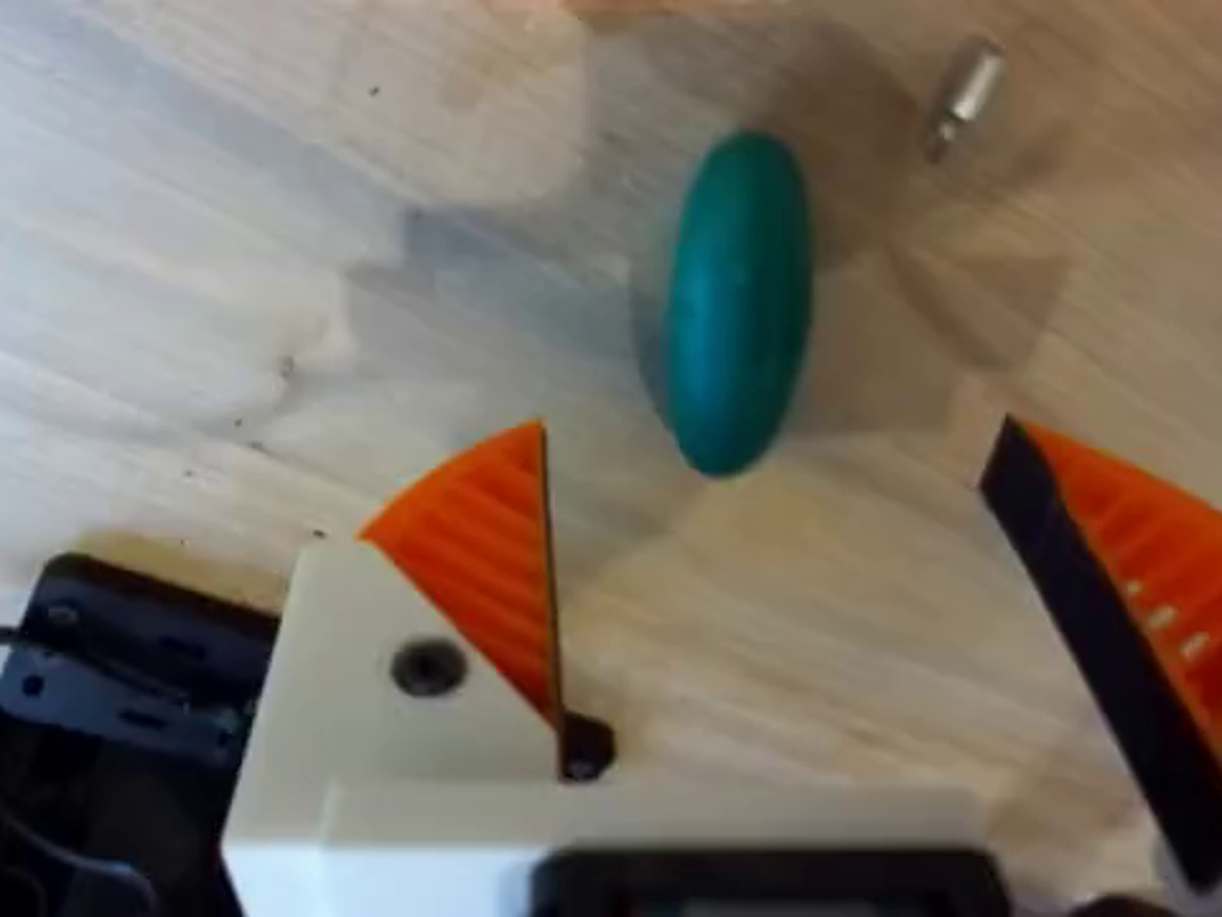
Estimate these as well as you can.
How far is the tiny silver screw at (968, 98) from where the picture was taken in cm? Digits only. 21.7
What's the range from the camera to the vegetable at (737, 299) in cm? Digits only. 21.2
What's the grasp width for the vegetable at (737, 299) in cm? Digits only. 3.2
